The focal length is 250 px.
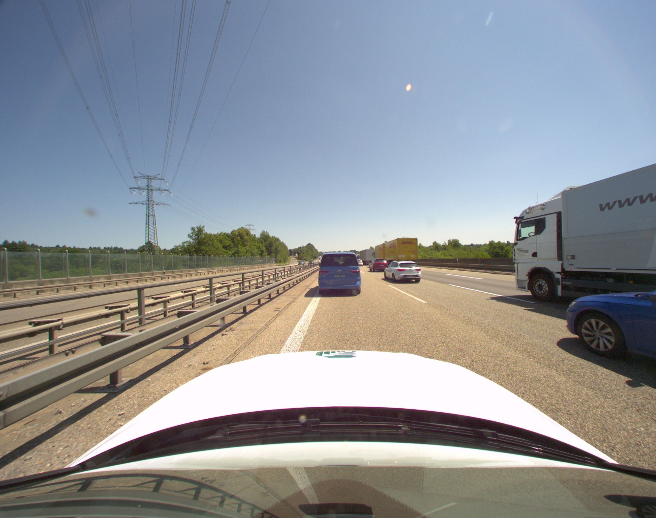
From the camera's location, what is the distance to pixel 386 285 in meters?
14.0

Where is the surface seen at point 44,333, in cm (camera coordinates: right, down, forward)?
(-503, 130, 428)

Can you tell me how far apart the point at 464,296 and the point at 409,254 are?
20845mm

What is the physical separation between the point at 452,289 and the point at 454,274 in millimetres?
10905

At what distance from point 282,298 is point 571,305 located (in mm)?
8004

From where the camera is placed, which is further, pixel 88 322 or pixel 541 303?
pixel 541 303

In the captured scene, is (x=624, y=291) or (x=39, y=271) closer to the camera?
(x=624, y=291)

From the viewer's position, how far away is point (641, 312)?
3260 mm

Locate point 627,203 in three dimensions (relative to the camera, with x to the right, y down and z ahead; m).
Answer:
(7.38, -1.33, 6.14)

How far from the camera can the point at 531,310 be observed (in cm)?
702

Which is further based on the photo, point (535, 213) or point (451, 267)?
point (451, 267)

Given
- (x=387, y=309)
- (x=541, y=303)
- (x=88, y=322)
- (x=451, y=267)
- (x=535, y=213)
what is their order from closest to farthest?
(x=88, y=322) < (x=387, y=309) < (x=541, y=303) < (x=535, y=213) < (x=451, y=267)

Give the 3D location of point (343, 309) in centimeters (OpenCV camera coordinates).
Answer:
(35, 158, 761)

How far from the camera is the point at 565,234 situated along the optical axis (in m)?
7.78

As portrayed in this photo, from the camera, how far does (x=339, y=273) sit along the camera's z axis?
10.4 m

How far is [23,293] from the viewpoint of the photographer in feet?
61.6

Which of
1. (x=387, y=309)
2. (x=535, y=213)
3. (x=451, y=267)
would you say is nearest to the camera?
(x=387, y=309)

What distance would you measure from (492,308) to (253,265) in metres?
70.7

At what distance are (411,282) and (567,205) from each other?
9233mm

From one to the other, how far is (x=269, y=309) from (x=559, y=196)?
9970mm

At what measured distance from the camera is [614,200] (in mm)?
6414

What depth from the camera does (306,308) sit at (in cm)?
766

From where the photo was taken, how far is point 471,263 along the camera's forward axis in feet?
91.3
